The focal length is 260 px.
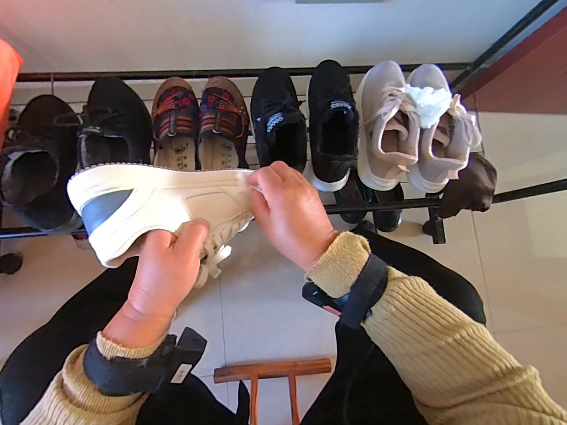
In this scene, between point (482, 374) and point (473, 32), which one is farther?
point (473, 32)

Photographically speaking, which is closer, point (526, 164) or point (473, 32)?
point (473, 32)

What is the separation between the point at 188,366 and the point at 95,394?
0.255ft

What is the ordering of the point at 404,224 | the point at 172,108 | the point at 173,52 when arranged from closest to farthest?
1. the point at 172,108
2. the point at 173,52
3. the point at 404,224

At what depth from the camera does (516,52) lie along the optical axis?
619mm

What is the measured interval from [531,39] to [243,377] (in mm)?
1041

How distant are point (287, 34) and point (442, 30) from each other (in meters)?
0.323

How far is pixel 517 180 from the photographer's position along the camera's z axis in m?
1.188

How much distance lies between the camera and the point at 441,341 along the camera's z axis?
0.810 feet

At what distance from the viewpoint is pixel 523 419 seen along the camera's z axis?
0.201 m

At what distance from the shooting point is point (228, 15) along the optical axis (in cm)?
51.9

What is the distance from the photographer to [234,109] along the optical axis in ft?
1.581

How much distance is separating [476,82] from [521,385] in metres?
0.766

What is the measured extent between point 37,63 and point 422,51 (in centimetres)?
86.4

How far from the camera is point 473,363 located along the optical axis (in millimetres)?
238

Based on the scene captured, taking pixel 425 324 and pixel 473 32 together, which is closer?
pixel 425 324

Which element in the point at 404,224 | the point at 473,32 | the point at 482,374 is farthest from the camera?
the point at 404,224

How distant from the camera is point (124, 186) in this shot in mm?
247

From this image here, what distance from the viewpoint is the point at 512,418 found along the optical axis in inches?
8.01

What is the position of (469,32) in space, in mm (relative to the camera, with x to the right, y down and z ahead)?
(368, -357, 525)

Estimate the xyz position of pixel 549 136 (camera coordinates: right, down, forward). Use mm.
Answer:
(1054, -299, 1050)

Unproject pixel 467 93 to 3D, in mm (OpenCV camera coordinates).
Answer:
(512, -333, 738)

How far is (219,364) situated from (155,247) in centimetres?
60.1
